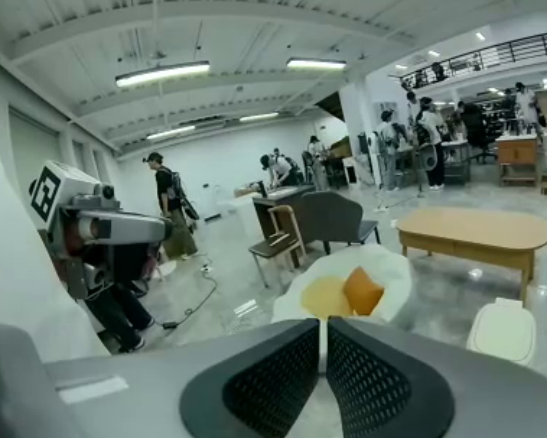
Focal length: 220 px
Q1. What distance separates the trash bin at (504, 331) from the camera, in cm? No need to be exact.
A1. The trash bin at (504, 331) sits about 40 cm away.

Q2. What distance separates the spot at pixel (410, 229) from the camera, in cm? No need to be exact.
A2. The spot at pixel (410, 229) sits about 122 cm away.

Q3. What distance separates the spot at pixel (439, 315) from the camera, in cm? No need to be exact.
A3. The spot at pixel (439, 315) sits about 98 cm away.

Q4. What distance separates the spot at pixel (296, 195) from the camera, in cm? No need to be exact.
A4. The spot at pixel (296, 195) sits about 194 cm away.

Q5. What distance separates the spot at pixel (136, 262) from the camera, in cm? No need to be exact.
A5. The spot at pixel (136, 262) sits about 24 cm away.

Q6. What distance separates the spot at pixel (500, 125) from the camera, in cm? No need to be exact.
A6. The spot at pixel (500, 125) sits about 267 cm away.

